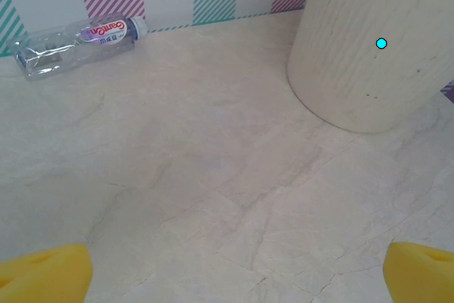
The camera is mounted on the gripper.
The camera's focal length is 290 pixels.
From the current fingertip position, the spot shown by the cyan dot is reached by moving 16 cm right, 4 cm up and 27 cm forward.
